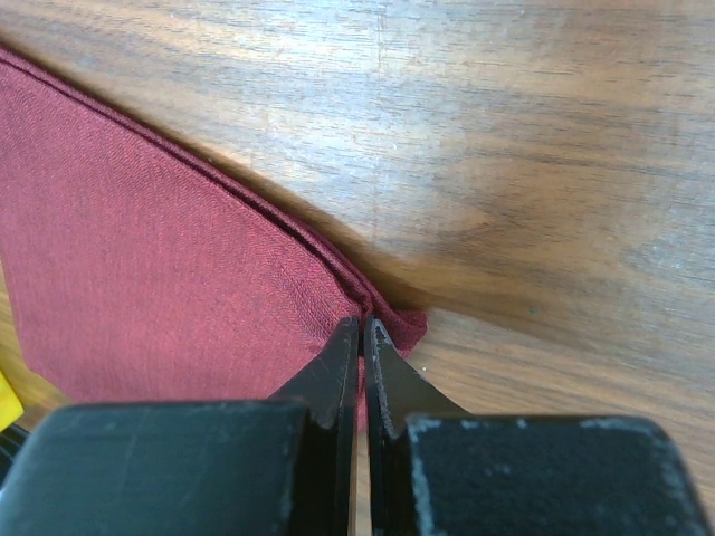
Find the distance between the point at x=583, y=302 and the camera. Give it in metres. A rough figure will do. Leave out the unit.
0.14

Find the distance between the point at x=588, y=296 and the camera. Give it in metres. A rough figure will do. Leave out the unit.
0.13

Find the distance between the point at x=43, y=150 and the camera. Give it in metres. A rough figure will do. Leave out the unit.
0.21

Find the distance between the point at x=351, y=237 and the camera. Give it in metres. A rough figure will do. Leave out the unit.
0.16

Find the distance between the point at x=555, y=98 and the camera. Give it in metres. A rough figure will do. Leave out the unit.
0.11

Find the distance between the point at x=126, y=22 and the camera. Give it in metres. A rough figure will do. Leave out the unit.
0.16

